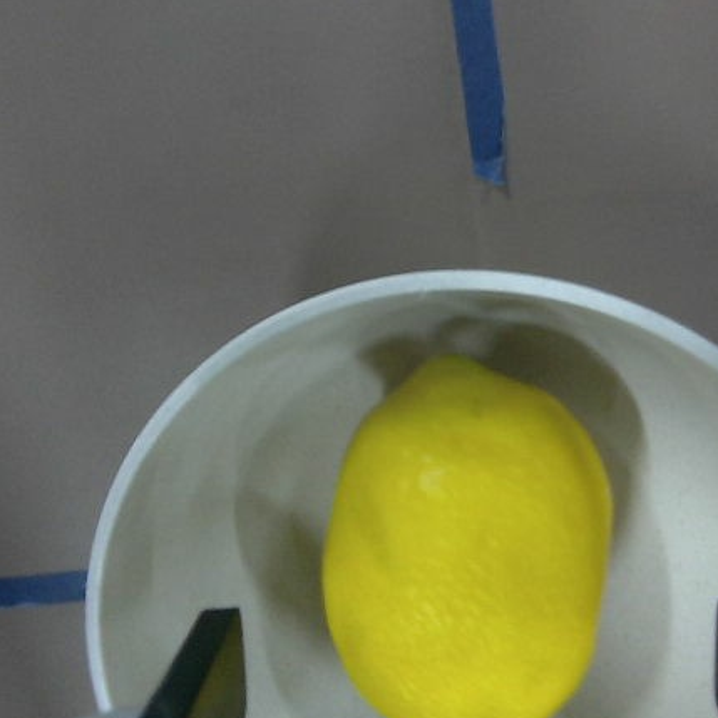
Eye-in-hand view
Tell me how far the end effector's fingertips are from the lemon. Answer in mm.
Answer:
About 19 millimetres
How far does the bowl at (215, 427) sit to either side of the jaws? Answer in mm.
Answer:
54 millimetres to the left
